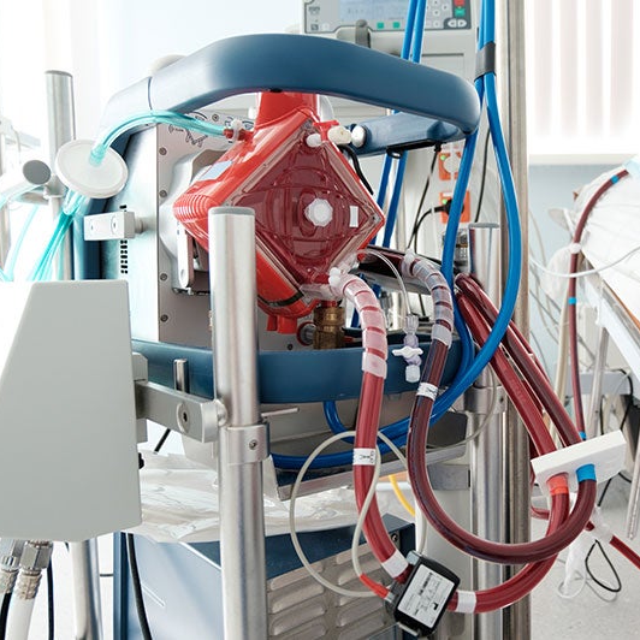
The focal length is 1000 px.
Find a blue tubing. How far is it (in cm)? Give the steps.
Position in the image: (387, 430)
Edges: (282, 468), (472, 357)
Span in the image = √((472 - 282)² + (468 - 357)²) = 220 px
Physical span ≈ 25.4 cm
Depth = focal length · physical span / span in the image = 1000 · 25.4 / 220 = 115.5 cm
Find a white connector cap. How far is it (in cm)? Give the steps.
Position in the image: (582, 457)
Edges: (534, 474), (624, 448)
Span in the image = √((624 - 534)² + (474 - 448)²) = 94 px
Physical span ≈ 9.5 cm
Depth = focal length · physical span / span in the image = 1000 · 9.5 / 94 = 101.1 cm
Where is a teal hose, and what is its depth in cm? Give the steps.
Position in the image: (96, 159)
Edges: (29, 277), (181, 113)
Span in the image = √((181 - 29)² + (277 - 113)²) = 224 px
Physical span ≈ 25.9 cm
Depth = focal length · physical span / span in the image = 1000 · 25.9 / 224 = 115.6 cm
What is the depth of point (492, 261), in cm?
120.9
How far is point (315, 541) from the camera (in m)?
1.319
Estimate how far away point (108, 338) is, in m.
1.041
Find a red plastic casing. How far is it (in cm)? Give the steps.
Position in the image: (284, 201)
Edges: (260, 98), (313, 307)
Span in the image = √((313 - 260)² + (307 - 98)²) = 216 px
Physical span ≈ 23.5 cm
Depth = focal length · physical span / span in the image = 1000 · 23.5 / 216 = 108.8 cm
